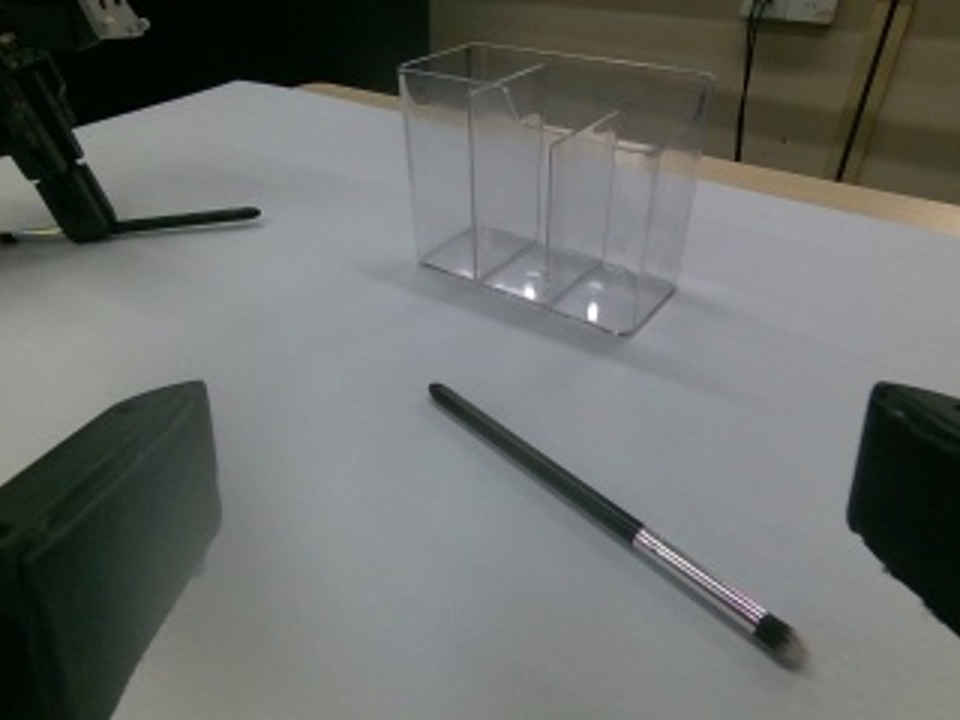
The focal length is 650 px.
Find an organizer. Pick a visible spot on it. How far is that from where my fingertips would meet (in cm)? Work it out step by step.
Where the fingertips would meet: pixel (524, 396), depth ≈ 11.2 cm
Organizer: pixel (556, 139), depth ≈ 25.8 cm
Ahead = object depth - fingertip depth = 25.8 - 11.2 = 14.6 cm
Right of the fingertips ≈ 2.4 cm
Down from the fingertips ≈ -9.3 cm
Total distance = √(ahead² + right² + down²) = √(14.6² + 2.4² + (-9.3)²) = 17.5 cm
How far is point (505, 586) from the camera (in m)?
0.19
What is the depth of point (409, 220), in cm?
39.6
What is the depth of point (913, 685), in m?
0.17
